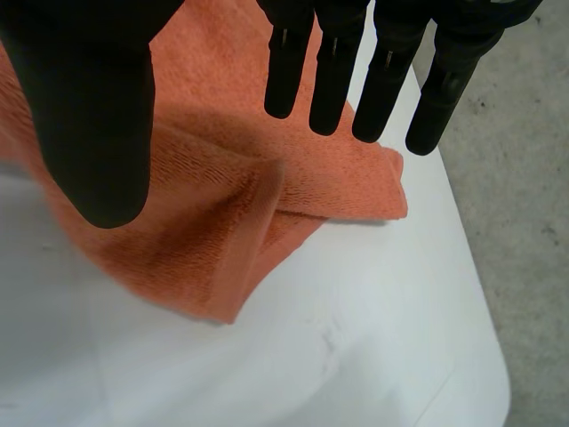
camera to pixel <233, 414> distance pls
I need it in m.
0.200
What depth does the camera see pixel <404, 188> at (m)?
0.432
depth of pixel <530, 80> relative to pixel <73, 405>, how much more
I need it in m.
0.322
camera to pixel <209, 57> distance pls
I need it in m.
0.246
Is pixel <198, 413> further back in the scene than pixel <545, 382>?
no
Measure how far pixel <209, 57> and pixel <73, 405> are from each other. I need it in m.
0.218
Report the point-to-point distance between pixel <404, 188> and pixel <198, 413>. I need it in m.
0.343
